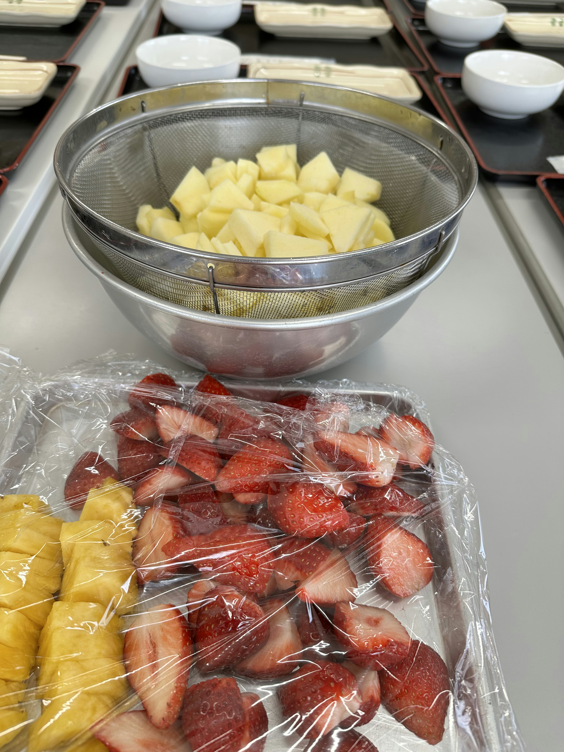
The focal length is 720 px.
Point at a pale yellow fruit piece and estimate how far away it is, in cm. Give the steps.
Position in the image: (292, 246)
Edges: (265, 244), (327, 249)
Size in the image = sqrt((327 - 265)**2 + (249 - 244)**2) = 62 px
True size ~ 3.7 cm
Distance from the camera = focal length * true size / size in the image = 720 * 3.7 / 62 = 43.0 cm
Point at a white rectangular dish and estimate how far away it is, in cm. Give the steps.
Position in the image: (346, 78)
Edges: (248, 66), (419, 89)
Size in the image = sqrt((419 - 248)**2 + (89 - 66)**2) = 173 px
True size ~ 17.4 cm
Distance from the camera = focal length * true size / size in the image = 720 * 17.4 / 173 = 72.4 cm
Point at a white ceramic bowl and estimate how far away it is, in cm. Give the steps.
Position in the image: (186, 59)
Edges: (137, 61), (240, 58)
Size in the image = sqrt((240 - 137)**2 + (61 - 58)**2) = 103 px
True size ~ 10.2 cm
Distance from the camera = focal length * true size / size in the image = 720 * 10.2 / 103 = 71.3 cm
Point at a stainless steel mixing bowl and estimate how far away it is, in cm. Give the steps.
Position in the image: (252, 336)
Edges: (119, 309), (384, 333)
Size in the image = sqrt((384 - 119)**2 + (333 - 309)**2) = 266 px
True size ~ 15.0 cm
Distance from the camera = focal length * true size / size in the image = 720 * 15.0 / 266 = 40.6 cm
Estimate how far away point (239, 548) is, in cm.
33.5
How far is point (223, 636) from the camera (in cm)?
31.4
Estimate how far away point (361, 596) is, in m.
0.34
